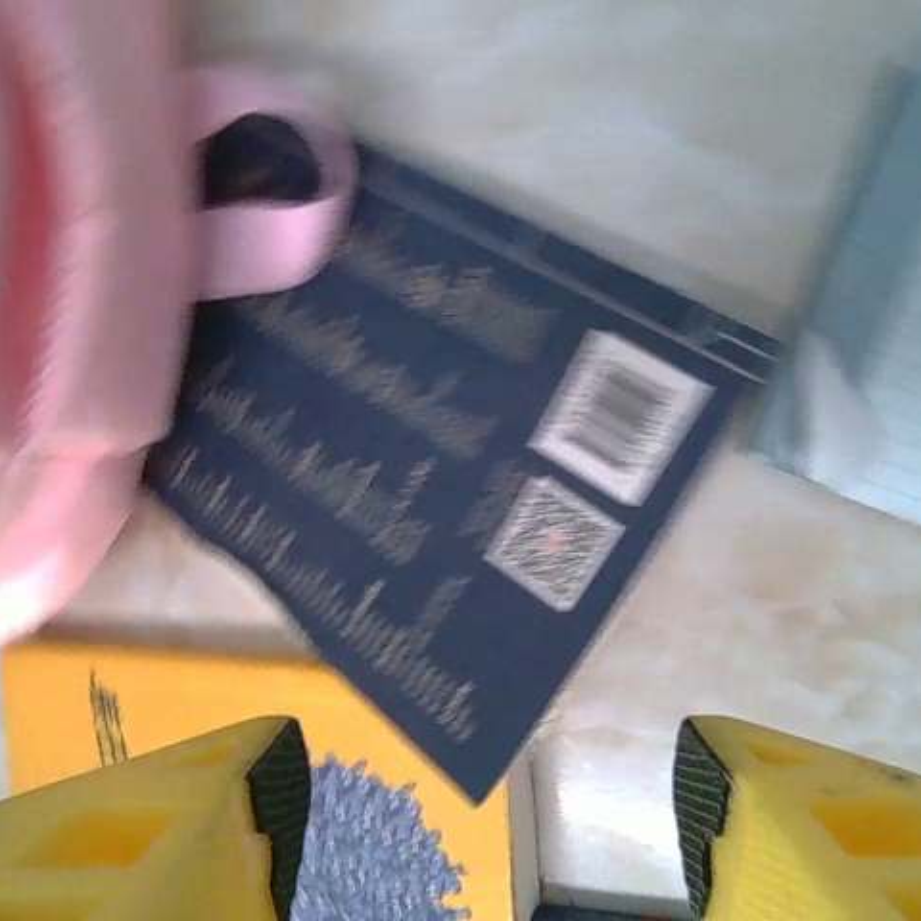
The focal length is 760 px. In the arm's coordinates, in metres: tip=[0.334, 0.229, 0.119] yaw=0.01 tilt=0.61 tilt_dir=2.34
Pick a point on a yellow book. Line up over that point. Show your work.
Yellow book: at (68, 701)
Where the gripper would land: (676, 600)
Error right in the image ≈ -0.213 m
Error up in the image ≈ -0.050 m
Image right, in the arm's axes = (cos(yaw), sin(yaw)) = (cos(0.01), sin(0.01)) = (1.000, 0.010)
Image up, in the arm's axes = (-sin(yaw), cos(yaw)) = (-0.010, 1.000)
Move = error right * image right + error up * image up = -0.213 * (1.000, 0.010) + (-0.050) * (-0.010, 1.000) = (-0.212, -0.052) m
New position = tip + move = (0.334, 0.229) + (-0.212, -0.052) = (0.122, 0.177) m
Distance to move = sqrt((-0.212)^2 + (-0.052)^2) = 0.218 m
Lined up already (within 0.02 m)? 0.218 >= 0.02, so no
